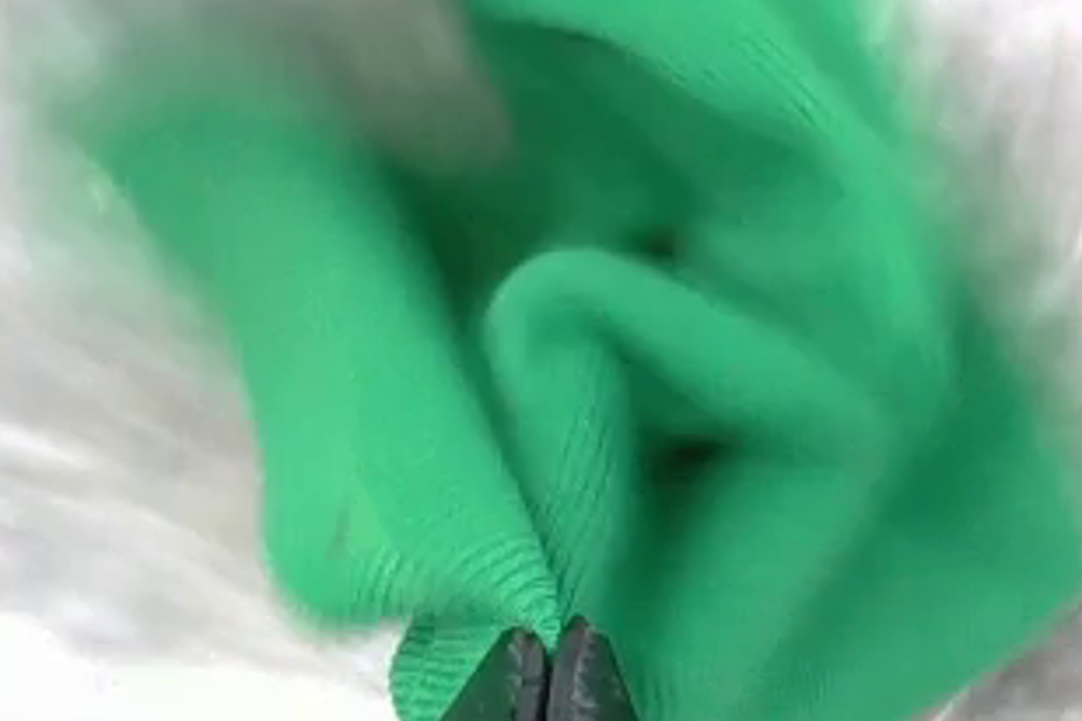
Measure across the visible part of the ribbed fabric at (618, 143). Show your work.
Physical size ≈ 14.8 cm
Edge pixels: (226, 326), (870, 27)
Size in pixels = sqrt((870 - 226)^2 + (326 - 27)^2) = 710 px
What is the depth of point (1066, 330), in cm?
28.4
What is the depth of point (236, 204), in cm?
28.8
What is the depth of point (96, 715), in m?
0.305
